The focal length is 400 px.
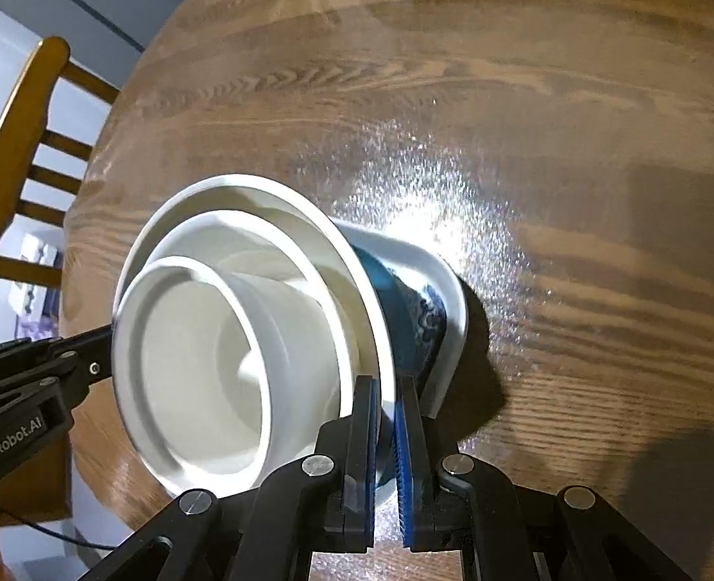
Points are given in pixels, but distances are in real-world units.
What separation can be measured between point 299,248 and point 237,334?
1.86 inches

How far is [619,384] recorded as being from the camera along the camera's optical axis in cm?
15.7

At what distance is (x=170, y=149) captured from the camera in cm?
32.7

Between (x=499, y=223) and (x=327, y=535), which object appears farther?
(x=499, y=223)

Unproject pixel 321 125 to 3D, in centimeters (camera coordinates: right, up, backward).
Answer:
(-2.5, 11.4, -25.7)

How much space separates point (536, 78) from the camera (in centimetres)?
20.2

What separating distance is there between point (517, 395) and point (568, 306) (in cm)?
5.0

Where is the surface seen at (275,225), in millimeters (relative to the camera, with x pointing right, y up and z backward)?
(-28, 22, -132)

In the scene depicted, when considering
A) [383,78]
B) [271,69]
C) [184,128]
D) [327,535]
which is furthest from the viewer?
[184,128]

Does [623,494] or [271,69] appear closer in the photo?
[623,494]

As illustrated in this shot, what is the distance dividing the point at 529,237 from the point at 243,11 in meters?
0.383

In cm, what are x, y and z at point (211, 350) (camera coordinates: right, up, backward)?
(-5.8, -2.4, -14.9)

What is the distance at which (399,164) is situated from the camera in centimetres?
22.6

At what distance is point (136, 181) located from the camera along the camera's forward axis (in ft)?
1.124

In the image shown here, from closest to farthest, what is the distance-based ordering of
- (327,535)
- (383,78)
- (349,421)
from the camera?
(327,535), (349,421), (383,78)

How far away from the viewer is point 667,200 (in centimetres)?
16.0

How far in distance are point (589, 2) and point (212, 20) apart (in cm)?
39.7

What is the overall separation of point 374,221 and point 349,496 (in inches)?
6.85

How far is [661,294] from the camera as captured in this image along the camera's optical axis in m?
0.155

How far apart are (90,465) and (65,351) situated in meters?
0.266

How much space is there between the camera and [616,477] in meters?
0.148

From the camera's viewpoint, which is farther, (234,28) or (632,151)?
(234,28)

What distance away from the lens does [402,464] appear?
83mm
